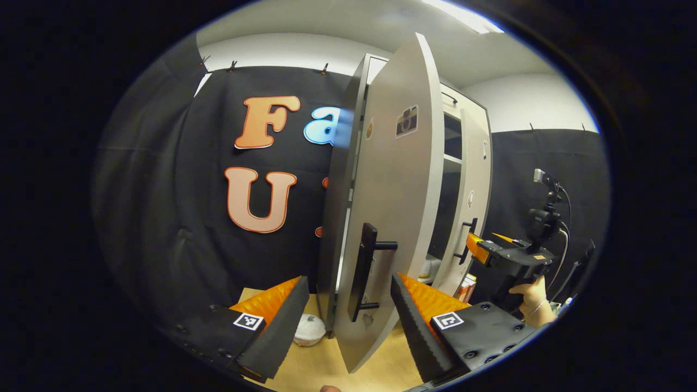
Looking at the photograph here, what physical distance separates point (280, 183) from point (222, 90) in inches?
28.03

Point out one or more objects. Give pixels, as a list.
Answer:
- white bowl (309, 329)

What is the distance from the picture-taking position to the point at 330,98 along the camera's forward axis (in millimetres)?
775

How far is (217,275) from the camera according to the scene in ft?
2.072

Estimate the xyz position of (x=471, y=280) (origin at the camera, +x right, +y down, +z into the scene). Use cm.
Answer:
(51.9, 39.0, 52.1)

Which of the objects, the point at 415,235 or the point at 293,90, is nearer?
the point at 415,235

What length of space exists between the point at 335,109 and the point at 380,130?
2.115 ft

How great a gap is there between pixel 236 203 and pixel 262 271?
0.414 metres

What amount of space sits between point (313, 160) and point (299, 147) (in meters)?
0.095

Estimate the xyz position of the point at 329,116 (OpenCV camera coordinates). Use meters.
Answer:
(-0.094, -0.458, 0.769)

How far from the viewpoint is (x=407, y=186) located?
17.3cm

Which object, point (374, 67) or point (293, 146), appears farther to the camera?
point (293, 146)

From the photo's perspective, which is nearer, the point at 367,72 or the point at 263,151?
the point at 367,72

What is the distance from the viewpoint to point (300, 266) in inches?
31.61

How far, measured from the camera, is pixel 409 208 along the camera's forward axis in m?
0.165

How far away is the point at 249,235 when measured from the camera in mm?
708

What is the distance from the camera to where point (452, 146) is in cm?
73.5

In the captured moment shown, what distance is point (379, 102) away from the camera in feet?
0.938
